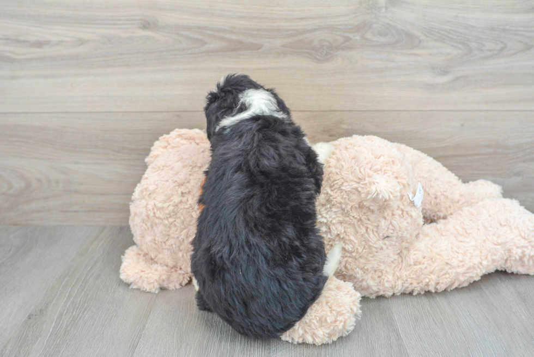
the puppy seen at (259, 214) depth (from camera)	566 millimeters
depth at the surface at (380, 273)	668 millimeters
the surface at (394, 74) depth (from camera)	771 millimeters
